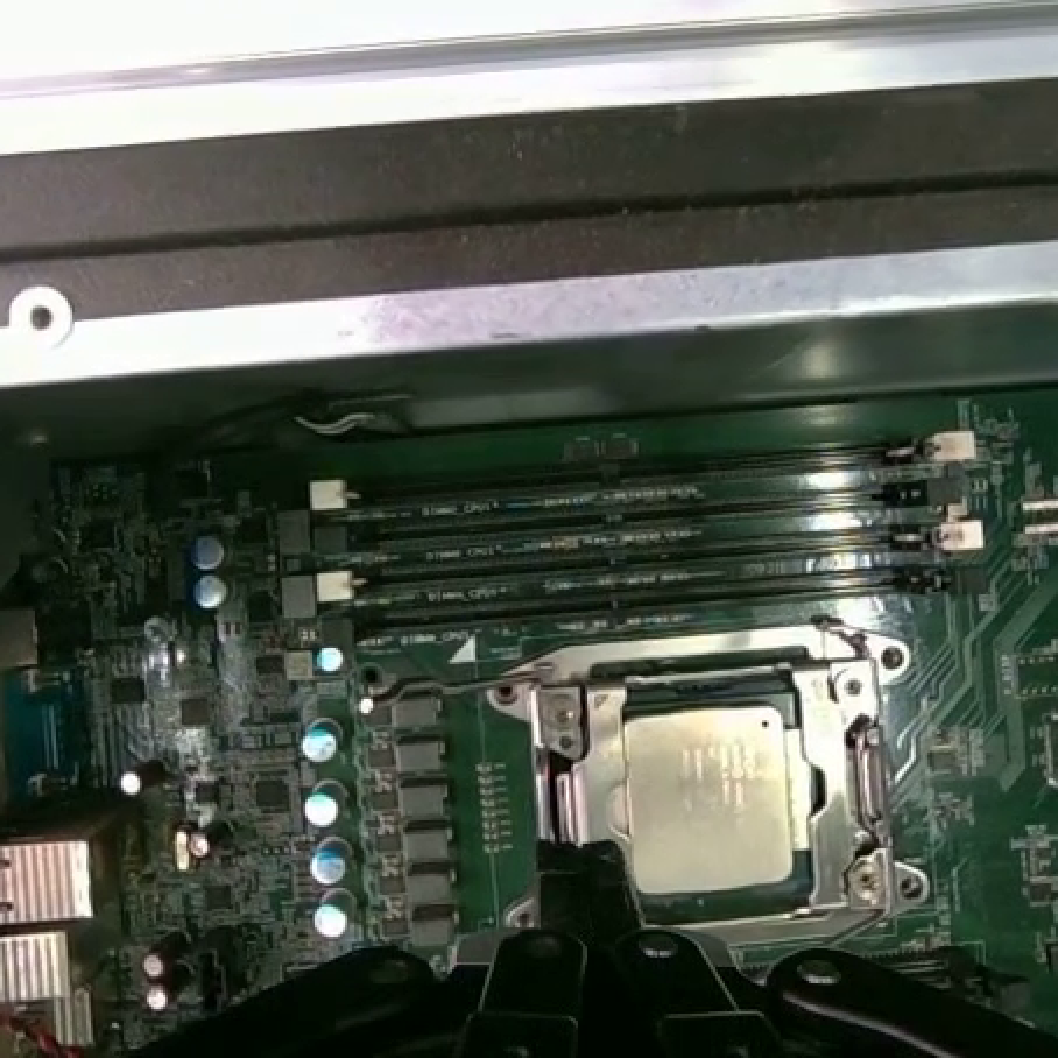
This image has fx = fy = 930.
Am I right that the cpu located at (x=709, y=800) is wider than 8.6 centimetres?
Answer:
no
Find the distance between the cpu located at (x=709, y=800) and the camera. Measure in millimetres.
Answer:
214 millimetres
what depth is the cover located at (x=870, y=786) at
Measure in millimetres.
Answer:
217 millimetres
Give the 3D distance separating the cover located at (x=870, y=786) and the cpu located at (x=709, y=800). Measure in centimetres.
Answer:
3.9 centimetres
